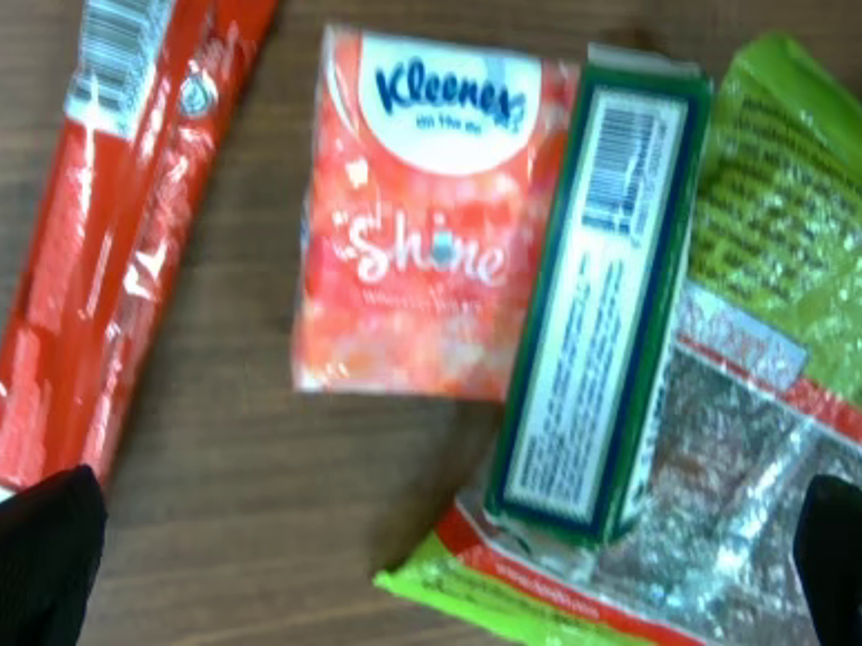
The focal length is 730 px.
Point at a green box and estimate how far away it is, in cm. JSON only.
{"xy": [573, 459], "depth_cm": 14.2}
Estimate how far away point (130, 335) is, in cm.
15.1
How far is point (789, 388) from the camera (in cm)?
17.8
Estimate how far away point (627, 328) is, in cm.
13.8
